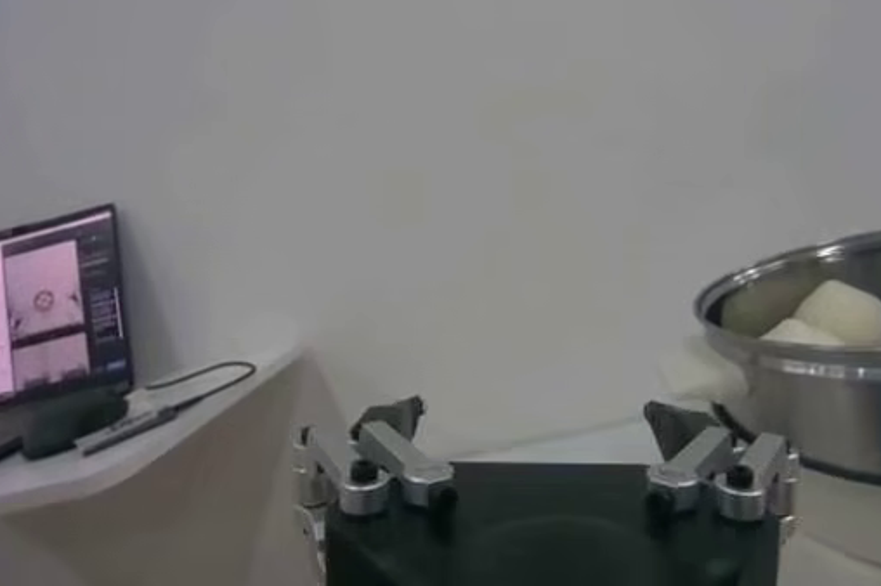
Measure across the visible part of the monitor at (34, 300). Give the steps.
Actual size ≈ 24.2 cm
Edge pixels: (27, 226), (45, 395)
Apparent size = sqrt((45 - 27)^2 + (395 - 226)^2) = 170 px
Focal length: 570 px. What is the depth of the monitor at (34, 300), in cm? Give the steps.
Depth = focal length * actual size / apparent size = 570 * 24.2 / 170 = 81.1 cm
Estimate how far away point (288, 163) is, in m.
0.768
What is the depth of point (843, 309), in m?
0.433
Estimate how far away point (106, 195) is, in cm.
80.9
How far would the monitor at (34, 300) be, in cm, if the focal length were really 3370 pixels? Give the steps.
Depth = focal length * actual size / apparent size = 3370 * 24.2 / 170 = 479.7 cm
